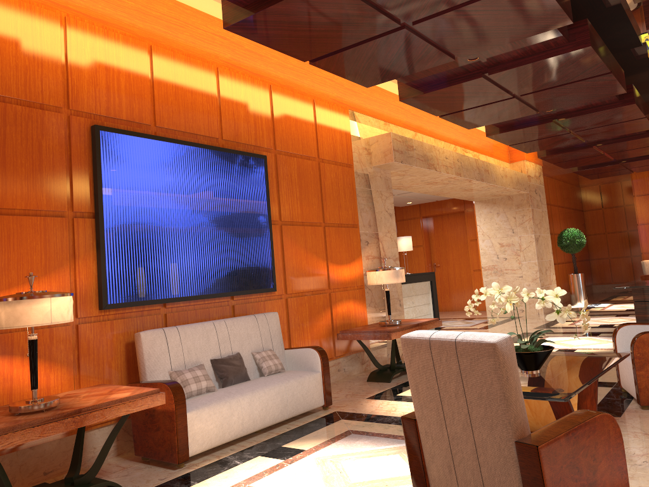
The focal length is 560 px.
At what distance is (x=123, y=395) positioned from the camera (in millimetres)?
3539

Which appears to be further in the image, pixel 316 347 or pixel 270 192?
pixel 270 192

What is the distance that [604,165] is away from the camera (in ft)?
43.8

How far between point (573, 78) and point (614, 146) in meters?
5.22

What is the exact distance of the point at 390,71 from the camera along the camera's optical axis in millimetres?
5786

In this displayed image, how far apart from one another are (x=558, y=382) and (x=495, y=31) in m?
3.11

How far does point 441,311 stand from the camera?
1569 cm

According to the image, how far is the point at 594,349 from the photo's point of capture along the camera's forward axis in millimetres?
7352

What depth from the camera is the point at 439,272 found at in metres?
15.8

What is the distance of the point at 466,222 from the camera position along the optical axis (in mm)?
14999

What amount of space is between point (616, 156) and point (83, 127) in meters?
11.3

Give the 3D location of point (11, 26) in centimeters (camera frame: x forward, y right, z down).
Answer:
(405, -226, -140)

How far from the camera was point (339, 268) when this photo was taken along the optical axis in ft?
22.8

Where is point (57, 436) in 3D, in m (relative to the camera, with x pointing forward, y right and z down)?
(3.97, -1.89, 1.52)

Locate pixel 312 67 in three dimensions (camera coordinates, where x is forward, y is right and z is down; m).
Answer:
(7.08, -0.15, -1.93)

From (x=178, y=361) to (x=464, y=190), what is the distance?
8.13 metres

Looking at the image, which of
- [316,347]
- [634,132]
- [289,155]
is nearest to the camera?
[316,347]

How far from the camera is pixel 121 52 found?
4781 mm

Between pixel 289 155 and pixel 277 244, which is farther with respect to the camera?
pixel 289 155

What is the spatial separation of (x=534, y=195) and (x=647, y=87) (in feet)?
11.5

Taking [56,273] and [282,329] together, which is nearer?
[56,273]

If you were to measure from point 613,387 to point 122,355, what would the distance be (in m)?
4.38

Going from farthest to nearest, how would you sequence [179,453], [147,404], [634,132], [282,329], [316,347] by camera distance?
[634,132], [282,329], [316,347], [179,453], [147,404]
